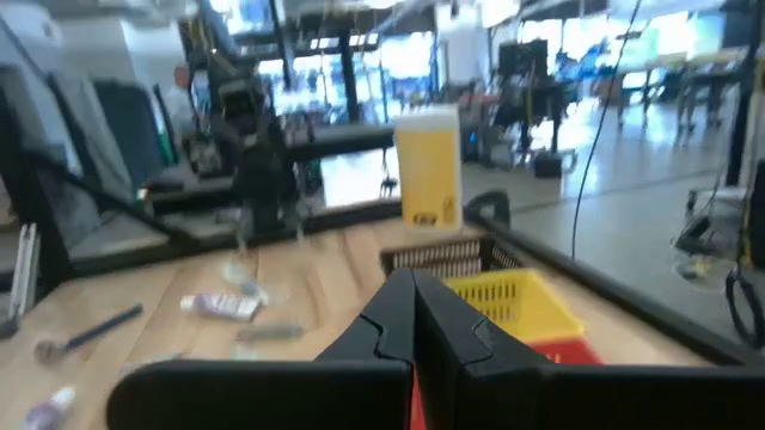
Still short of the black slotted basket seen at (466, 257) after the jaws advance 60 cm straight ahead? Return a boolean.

false

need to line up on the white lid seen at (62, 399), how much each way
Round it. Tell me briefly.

It needs 30 cm left and 22 cm down.

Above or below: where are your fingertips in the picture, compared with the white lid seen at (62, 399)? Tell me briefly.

In the picture, the fingertips are above the white lid seen at (62, 399).

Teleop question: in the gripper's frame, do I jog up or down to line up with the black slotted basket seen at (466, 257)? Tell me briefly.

Go down.

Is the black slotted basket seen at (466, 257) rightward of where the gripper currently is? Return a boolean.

true

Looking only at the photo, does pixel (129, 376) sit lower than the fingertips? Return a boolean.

True.

